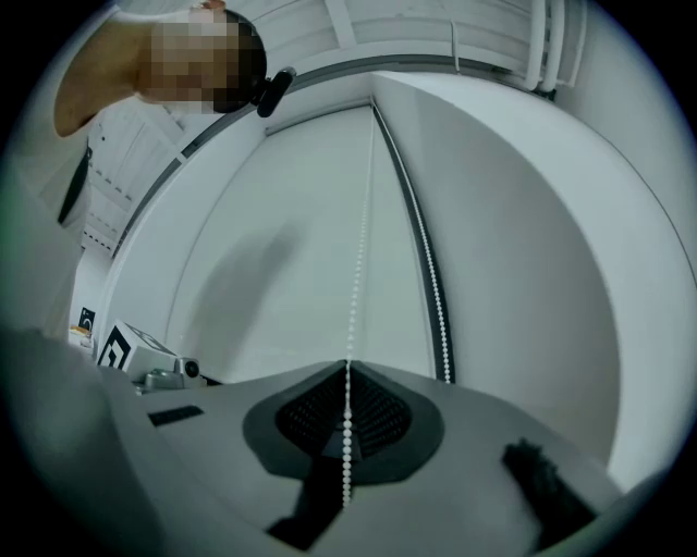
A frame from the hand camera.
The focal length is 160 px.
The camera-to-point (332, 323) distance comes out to 25.5 centimeters.
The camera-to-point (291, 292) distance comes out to 29.3 centimeters.
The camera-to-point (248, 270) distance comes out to 34.2 centimeters.
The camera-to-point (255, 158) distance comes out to 68.4 centimeters.
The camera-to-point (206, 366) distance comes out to 27.1 centimeters.
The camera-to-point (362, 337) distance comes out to 23.9 centimeters.
